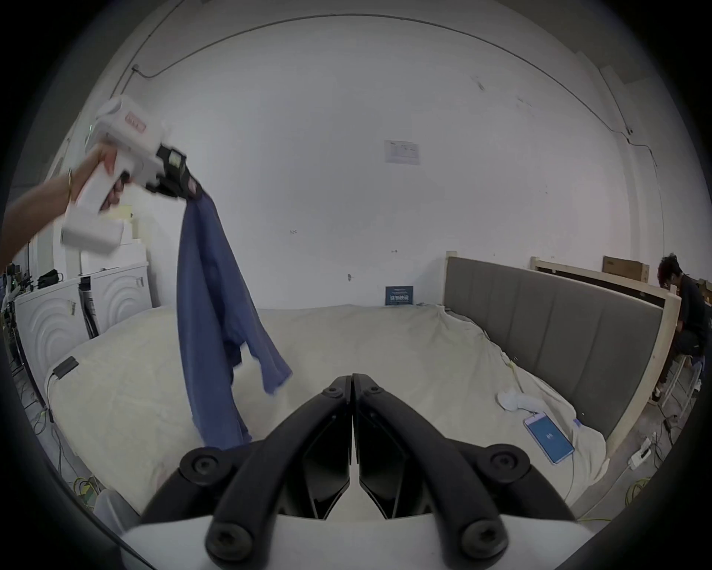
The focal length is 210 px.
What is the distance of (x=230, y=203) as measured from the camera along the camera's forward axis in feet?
3.743

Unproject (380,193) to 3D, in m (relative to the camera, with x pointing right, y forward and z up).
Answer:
(0.145, 1.168, 0.542)

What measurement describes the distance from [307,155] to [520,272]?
4.086ft

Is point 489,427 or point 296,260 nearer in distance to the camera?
point 489,427

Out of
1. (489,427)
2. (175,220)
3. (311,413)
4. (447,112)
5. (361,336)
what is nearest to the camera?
(311,413)

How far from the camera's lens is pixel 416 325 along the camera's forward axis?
0.900 m

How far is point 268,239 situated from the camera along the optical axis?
119.8 centimetres

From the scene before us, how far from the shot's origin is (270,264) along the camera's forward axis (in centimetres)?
122.7

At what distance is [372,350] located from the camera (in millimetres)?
709

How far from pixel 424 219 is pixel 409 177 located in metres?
0.272

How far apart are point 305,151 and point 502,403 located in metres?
1.473

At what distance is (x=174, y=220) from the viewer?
1.140 meters

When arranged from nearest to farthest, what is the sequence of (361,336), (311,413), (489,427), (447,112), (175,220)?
(311,413), (489,427), (361,336), (447,112), (175,220)

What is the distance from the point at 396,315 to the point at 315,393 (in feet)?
2.094

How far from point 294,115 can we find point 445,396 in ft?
5.311

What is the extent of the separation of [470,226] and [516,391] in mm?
1118

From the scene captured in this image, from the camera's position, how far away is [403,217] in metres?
1.198

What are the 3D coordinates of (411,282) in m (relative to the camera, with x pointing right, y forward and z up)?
(0.339, 1.275, 0.022)

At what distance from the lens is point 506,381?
0.451m

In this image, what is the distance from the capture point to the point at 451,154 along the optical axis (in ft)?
3.669

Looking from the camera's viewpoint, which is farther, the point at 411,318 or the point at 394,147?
the point at 394,147

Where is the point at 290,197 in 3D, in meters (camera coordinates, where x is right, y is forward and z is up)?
(-0.392, 1.155, 0.527)

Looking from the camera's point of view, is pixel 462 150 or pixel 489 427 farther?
pixel 462 150
